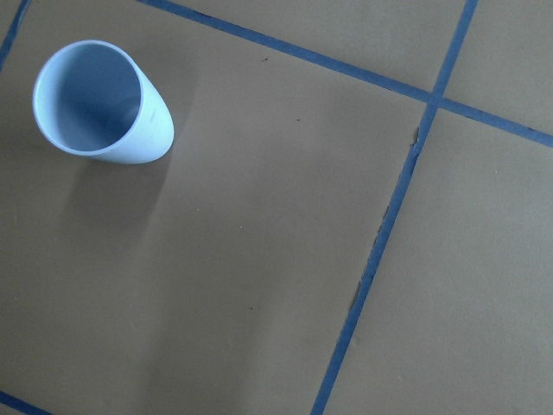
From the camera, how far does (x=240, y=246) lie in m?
0.36

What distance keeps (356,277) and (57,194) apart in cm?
28.7

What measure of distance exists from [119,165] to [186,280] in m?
0.12

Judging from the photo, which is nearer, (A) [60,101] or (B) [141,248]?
(A) [60,101]

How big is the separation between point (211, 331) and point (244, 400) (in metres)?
0.07

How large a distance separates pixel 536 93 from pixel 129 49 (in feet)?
1.24

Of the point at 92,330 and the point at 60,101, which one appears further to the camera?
the point at 92,330

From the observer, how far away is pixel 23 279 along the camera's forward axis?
37.1 centimetres

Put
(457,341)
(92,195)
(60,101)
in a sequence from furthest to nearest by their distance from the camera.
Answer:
(92,195), (457,341), (60,101)

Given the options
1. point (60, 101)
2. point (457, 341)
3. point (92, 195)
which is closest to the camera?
point (60, 101)

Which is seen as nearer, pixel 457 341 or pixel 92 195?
pixel 457 341

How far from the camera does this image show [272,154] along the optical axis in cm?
36.6

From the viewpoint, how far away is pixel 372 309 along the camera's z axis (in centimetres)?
35.4

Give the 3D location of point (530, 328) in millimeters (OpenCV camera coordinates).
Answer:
(220, 106, 347)

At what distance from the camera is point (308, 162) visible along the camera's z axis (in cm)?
36.4

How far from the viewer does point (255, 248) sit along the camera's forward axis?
0.36 meters

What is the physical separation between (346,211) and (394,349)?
0.13 m

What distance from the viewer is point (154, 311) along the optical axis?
1.193 ft

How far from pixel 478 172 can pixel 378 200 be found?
91mm

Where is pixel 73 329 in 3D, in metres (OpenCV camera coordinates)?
(-0.188, 0.114, 0.366)

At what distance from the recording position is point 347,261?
35.8 cm

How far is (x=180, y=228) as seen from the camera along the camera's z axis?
0.37 m

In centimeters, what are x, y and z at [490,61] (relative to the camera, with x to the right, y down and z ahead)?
(19.3, -13.1, 36.1)
